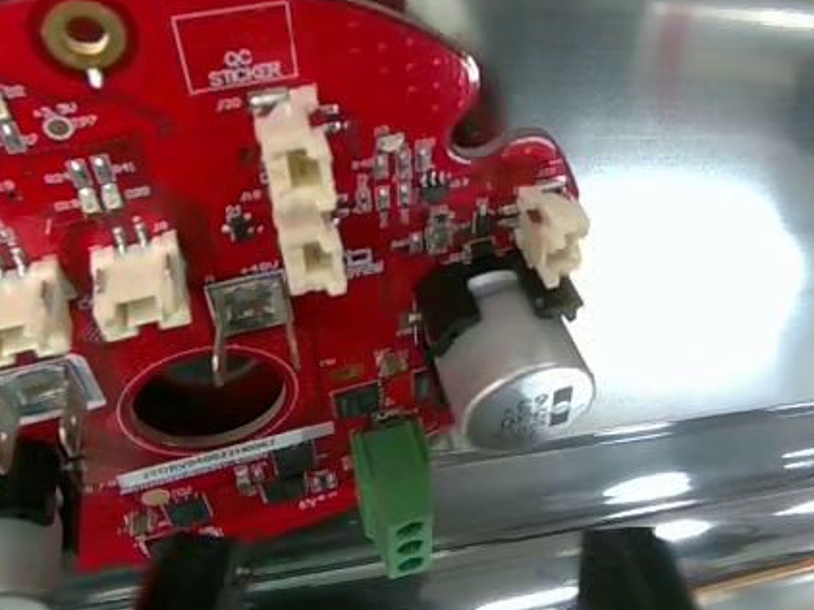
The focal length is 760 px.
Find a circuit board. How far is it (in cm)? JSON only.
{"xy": [174, 130], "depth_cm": 6.5}
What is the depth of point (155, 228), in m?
0.071
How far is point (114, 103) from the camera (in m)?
0.062
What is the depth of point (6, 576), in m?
0.079
